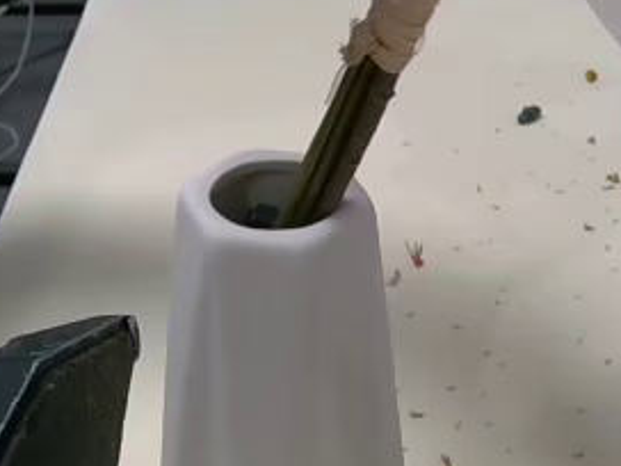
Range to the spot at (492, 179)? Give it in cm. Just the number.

47.7

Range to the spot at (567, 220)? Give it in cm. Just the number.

44.5

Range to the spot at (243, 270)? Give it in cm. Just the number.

18.0

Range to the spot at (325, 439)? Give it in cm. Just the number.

19.9

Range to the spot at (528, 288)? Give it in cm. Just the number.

39.9

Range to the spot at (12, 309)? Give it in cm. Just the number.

38.8

